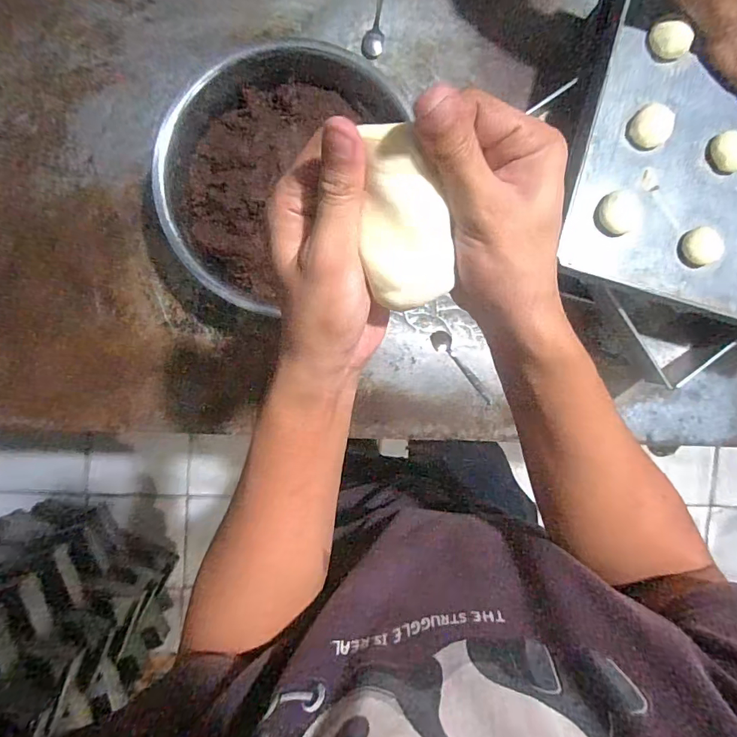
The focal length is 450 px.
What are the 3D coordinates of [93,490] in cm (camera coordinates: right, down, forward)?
(-86.5, 38.1, 148.7)

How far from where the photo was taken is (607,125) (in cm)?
58.8

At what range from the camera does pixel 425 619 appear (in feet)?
0.95

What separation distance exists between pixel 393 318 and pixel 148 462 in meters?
1.19

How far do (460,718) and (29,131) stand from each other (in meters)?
0.87

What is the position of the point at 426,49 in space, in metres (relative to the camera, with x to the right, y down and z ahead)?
(0.093, -0.513, 0.690)

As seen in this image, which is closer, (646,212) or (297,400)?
(297,400)

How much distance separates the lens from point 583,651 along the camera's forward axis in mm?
248

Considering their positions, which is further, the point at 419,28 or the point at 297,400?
the point at 419,28

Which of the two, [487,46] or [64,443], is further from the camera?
[64,443]

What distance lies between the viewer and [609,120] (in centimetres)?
59.3

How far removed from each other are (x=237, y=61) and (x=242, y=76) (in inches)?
0.63

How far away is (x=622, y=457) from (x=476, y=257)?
17.7cm

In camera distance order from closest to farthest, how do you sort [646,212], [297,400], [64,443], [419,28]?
1. [297,400]
2. [646,212]
3. [419,28]
4. [64,443]

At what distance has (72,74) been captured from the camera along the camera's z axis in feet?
2.13

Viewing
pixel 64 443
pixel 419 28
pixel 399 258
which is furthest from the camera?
pixel 64 443

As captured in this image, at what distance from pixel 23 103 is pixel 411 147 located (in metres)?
0.76

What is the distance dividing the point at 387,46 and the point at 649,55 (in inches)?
14.93

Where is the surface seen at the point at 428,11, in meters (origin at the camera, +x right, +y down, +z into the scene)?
(0.097, -0.574, 0.687)

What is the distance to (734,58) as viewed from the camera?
1.888ft

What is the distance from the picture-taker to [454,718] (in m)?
0.23

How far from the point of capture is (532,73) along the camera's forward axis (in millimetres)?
693

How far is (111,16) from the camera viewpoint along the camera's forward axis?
648 millimetres
